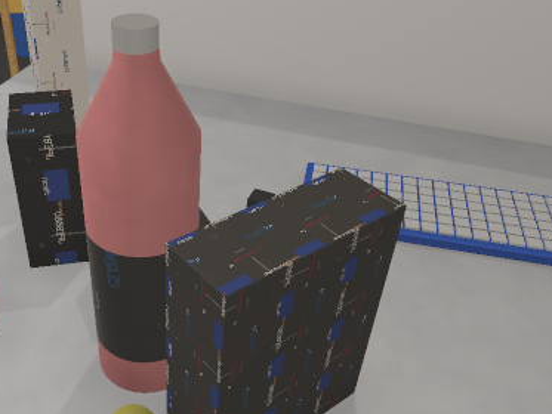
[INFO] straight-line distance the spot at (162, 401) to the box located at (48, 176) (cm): 24.2
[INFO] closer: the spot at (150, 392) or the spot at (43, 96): spot at (150, 392)
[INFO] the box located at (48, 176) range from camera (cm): 58.4
